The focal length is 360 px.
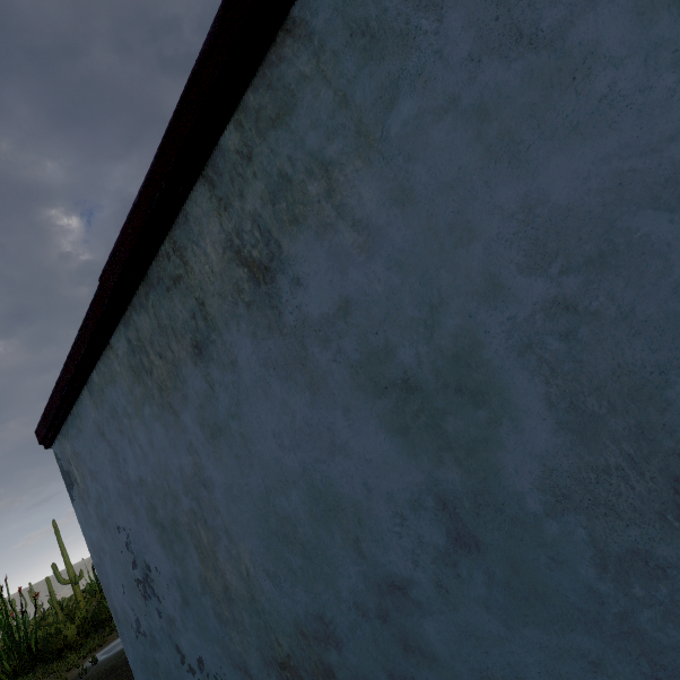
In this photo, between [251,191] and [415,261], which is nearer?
[415,261]

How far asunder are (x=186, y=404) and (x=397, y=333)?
1577 mm

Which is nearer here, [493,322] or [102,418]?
[493,322]

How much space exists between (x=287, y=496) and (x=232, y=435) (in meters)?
0.48

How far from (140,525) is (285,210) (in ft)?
9.70

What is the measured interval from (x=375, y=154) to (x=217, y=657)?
335 centimetres

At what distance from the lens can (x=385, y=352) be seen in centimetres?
138

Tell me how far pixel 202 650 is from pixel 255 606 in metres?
1.02

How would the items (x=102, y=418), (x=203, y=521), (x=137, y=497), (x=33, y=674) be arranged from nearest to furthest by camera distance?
(x=203, y=521)
(x=137, y=497)
(x=102, y=418)
(x=33, y=674)

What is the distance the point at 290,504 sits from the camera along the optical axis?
1833mm

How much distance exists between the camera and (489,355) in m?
1.16

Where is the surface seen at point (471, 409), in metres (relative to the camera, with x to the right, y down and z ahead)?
(0.44, 0.23, 1.22)

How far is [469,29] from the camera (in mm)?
1057

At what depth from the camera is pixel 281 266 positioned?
5.33ft

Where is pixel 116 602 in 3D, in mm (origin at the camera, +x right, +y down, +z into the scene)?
(-2316, 2721, 3681)

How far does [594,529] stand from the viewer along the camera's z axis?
1.06m

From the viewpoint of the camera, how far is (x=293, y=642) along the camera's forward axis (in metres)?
2.00

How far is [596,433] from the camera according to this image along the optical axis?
1.02 meters

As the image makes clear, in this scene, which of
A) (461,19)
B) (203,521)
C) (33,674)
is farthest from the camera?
(33,674)

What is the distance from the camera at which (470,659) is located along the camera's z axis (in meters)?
1.36

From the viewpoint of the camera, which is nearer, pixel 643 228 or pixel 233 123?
pixel 643 228

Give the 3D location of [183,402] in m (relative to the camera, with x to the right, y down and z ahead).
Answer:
(-1.01, 0.40, 2.30)

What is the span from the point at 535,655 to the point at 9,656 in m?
31.3
